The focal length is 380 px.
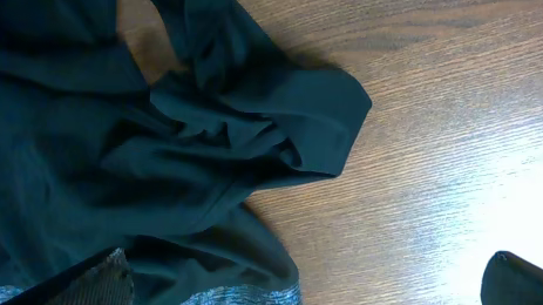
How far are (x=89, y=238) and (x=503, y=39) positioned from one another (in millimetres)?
331

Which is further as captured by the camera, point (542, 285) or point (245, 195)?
point (245, 195)

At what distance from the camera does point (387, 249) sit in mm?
282

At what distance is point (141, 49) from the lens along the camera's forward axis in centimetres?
29.3

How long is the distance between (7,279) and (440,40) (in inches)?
15.26

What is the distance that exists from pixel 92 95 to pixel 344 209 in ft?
0.669

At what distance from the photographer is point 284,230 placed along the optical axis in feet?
0.969

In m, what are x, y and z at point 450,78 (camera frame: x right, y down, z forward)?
(0.125, -0.052, 0.252)

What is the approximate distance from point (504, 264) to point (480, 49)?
208 millimetres

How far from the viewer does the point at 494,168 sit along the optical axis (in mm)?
257

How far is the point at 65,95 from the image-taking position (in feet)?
0.965

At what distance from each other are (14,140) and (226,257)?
18.5 centimetres

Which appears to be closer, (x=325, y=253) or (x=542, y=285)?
(x=542, y=285)

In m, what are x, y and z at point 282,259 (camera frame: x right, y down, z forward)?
(0.009, 0.081, 0.294)

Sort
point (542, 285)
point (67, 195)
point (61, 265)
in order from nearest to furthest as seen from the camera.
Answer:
point (542, 285) < point (67, 195) < point (61, 265)

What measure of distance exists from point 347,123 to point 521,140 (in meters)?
0.125

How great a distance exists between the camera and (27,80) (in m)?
0.300

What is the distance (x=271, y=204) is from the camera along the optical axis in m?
0.294

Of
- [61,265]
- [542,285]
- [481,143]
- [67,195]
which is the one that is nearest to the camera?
[542,285]

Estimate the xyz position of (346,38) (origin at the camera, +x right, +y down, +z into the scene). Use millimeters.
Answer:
(53, -81, 262)

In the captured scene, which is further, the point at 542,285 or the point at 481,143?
the point at 481,143

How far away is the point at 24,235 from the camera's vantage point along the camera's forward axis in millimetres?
329

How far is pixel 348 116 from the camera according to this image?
248 mm
